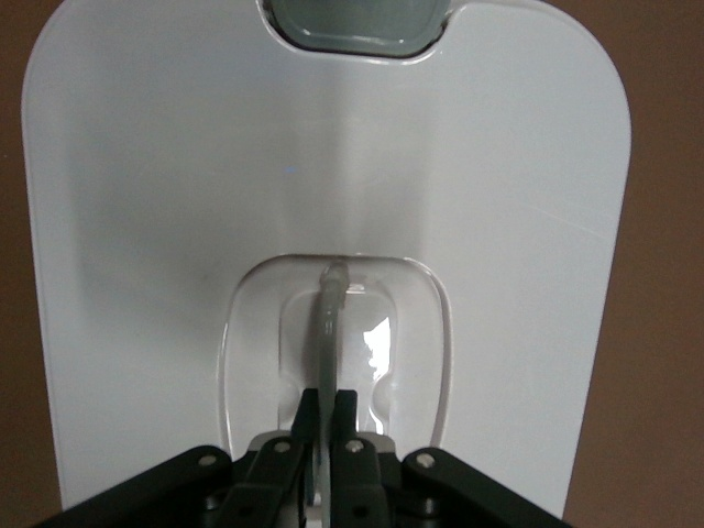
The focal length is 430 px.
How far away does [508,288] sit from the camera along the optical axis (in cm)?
18.1

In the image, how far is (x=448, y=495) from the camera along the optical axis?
98mm

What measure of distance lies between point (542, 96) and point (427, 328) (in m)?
0.10

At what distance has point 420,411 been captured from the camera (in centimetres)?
19.2

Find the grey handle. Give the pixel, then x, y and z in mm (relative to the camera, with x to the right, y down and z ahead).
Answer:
(328, 331), at (-11, 25, 168)

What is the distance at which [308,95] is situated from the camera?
0.15 m

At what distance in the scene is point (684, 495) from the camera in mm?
327

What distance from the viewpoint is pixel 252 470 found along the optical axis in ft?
0.35

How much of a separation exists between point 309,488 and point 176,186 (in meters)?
0.11

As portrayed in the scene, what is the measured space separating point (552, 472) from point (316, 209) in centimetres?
17.3

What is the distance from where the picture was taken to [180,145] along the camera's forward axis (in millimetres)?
152

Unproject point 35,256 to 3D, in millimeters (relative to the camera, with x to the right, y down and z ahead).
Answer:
(-119, -4, 157)

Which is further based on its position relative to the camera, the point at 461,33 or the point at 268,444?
the point at 461,33

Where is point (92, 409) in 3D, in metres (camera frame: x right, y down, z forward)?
(-0.108, 0.058, 0.174)

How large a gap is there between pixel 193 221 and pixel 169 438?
9.5 centimetres

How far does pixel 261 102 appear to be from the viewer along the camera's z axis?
15.2 centimetres

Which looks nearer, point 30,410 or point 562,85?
point 562,85

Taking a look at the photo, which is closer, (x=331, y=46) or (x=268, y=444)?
(x=268, y=444)
